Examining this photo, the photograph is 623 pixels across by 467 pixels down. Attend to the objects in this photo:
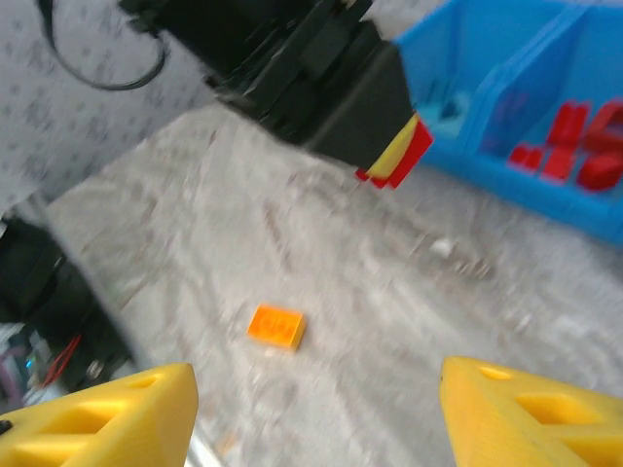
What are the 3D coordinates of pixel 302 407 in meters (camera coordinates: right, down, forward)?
(-0.009, 0.152, 0.331)

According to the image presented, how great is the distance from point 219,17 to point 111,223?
478mm

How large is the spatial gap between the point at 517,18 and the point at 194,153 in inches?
19.14

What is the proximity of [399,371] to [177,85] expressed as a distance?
0.644 metres

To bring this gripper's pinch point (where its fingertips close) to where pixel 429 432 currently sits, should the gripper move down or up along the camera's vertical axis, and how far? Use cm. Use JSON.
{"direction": "down", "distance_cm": 12.2}

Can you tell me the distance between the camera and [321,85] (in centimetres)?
15.5

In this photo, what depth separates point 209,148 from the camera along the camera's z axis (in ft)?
1.976

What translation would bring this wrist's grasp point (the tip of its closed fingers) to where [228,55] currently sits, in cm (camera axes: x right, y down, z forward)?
(-3.5, -10.6, 5.6)

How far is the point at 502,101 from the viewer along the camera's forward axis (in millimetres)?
373

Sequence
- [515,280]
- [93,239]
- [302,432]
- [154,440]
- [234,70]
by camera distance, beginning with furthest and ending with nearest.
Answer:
[93,239]
[515,280]
[302,432]
[234,70]
[154,440]

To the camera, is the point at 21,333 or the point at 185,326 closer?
the point at 185,326

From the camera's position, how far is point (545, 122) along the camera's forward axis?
1.549ft

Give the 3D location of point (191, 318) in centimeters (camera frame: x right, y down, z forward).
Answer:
(-13.2, 9.2, 41.2)

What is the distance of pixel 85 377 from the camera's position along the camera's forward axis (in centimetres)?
38.2

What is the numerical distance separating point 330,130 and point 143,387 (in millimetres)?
118

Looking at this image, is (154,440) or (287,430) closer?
(154,440)

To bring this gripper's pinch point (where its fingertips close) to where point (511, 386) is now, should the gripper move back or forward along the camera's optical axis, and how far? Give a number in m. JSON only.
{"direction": "back", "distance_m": 0.020}

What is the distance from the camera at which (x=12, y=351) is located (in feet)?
1.433

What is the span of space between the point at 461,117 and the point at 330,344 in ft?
1.052

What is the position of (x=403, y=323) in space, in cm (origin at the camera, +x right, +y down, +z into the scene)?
(8.6, 8.5, 35.9)

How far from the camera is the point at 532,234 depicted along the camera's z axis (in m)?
0.387

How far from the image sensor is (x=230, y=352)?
1.240 ft

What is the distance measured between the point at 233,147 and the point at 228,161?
0.033 metres

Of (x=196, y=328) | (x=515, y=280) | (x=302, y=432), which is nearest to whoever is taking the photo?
(x=302, y=432)

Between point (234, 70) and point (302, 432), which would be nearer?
point (234, 70)

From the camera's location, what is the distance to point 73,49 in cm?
57.2

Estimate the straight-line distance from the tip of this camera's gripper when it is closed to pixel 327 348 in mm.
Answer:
276
